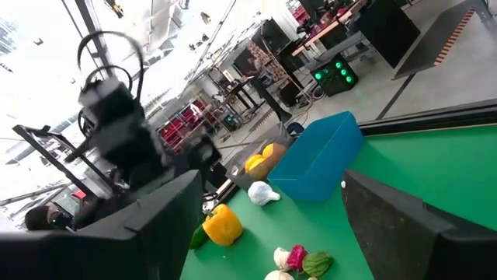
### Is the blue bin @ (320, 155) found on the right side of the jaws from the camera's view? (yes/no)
Yes

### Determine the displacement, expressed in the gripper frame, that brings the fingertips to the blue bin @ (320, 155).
11.3 cm right; 12.3 cm down; 29.8 cm forward

